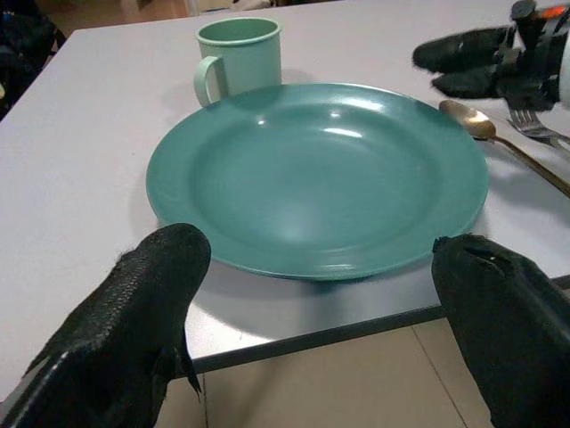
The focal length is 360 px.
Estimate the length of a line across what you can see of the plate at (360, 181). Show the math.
Physical span ≈ 21.8 cm
Edge pixels: (147, 181), (487, 181)
Span in the image = 487 − 147 = 340 px
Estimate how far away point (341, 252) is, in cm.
21.1
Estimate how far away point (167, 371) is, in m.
0.073
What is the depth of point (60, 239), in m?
0.260
